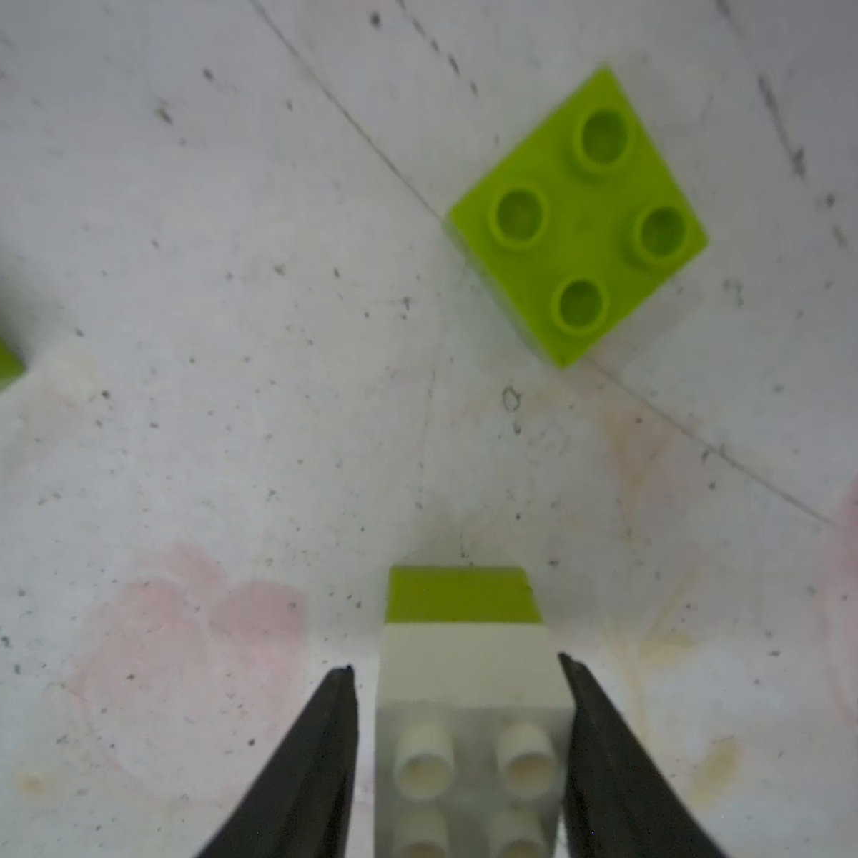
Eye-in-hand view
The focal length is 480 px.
> Starting at the green brick at pixel <579, 227> in the picture, which horizontal direction leads away from the lime brick at pixel <431, 594>, left or right?
right
> If the image were mirrored left-to-right, which side would the lime brick at pixel <431, 594> be on relative to the green brick at pixel <579, 227>, right or left?
right
